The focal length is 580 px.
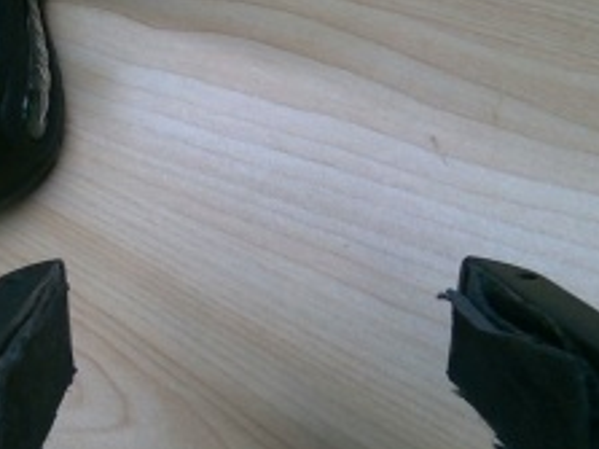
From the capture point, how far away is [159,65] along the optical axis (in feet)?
0.595

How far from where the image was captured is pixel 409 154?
165mm

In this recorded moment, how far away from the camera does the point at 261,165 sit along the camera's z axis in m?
0.165

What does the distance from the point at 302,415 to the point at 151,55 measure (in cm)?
11.9

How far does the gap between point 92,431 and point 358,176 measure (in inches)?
3.77

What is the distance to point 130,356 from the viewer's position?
14.3cm

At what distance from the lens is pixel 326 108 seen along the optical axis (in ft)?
0.565

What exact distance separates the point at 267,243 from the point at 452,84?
2.76 inches

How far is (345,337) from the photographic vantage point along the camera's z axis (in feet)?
0.473

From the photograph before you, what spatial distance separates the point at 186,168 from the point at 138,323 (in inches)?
1.85

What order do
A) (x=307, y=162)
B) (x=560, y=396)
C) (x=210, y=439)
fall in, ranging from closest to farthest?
(x=560, y=396)
(x=210, y=439)
(x=307, y=162)

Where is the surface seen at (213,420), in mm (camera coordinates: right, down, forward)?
(-21, 47, 136)

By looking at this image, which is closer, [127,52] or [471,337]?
[471,337]

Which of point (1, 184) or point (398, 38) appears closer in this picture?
point (1, 184)

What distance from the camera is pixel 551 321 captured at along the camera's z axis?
0.270 feet

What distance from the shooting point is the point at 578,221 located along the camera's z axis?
15.6 centimetres

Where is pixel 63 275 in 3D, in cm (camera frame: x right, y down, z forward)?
(-3.9, 0.8, 9.2)

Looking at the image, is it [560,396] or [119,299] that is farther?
[119,299]

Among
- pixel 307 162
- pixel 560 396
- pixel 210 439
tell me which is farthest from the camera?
pixel 307 162

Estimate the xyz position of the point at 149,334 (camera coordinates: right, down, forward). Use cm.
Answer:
(-3.9, 2.8, 14.5)

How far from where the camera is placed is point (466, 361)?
0.315ft

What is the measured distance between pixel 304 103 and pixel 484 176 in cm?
5.3

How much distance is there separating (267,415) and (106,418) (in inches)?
1.57
